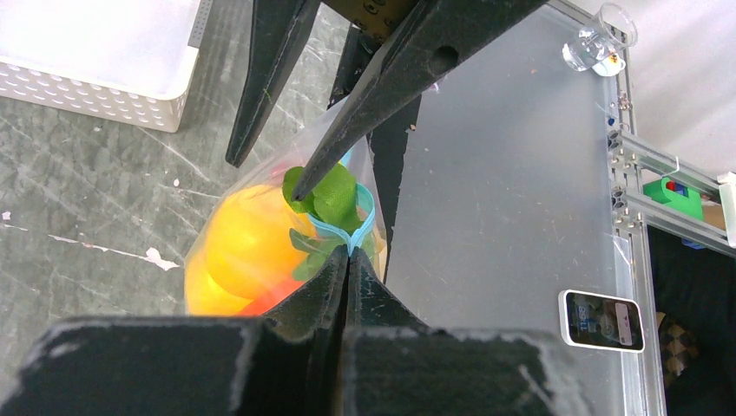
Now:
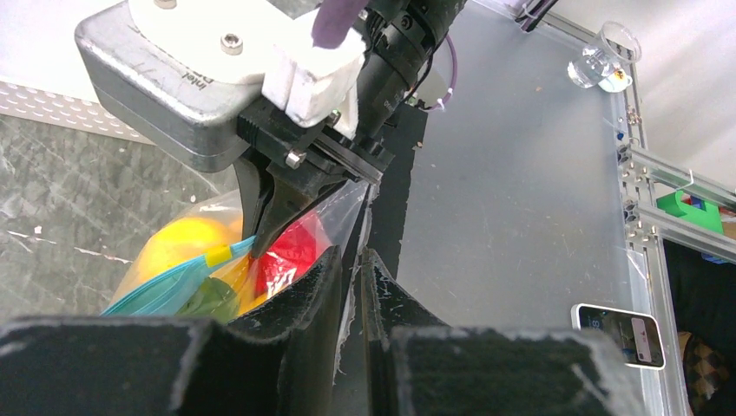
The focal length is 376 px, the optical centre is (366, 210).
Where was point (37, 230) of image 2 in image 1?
[6, 215]
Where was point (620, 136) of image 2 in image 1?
[611, 121]
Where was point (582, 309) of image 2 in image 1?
[569, 295]
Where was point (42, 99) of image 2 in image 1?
[4, 71]
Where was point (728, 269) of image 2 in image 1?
[705, 254]
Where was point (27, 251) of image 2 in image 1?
out of view
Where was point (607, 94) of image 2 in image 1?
[600, 77]
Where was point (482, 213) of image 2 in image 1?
[474, 199]
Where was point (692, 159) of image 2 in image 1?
[674, 143]
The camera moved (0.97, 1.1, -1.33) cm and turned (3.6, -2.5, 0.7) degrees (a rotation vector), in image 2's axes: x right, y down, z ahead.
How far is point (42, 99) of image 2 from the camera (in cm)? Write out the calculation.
Match in image 1: (4, 71)
Lens distortion: small
Without the rotation = (4, 71) rotated by (-3.6, 2.5, -0.7) degrees = (40, 106)
Parallax in y = 106 - 99 = 7 px, too small to triangulate
Depth by eye ≈ 35.2 cm
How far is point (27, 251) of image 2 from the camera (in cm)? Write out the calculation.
Match in image 1: out of view, so can't triangulate
Depth by eye ≈ 35.4 cm
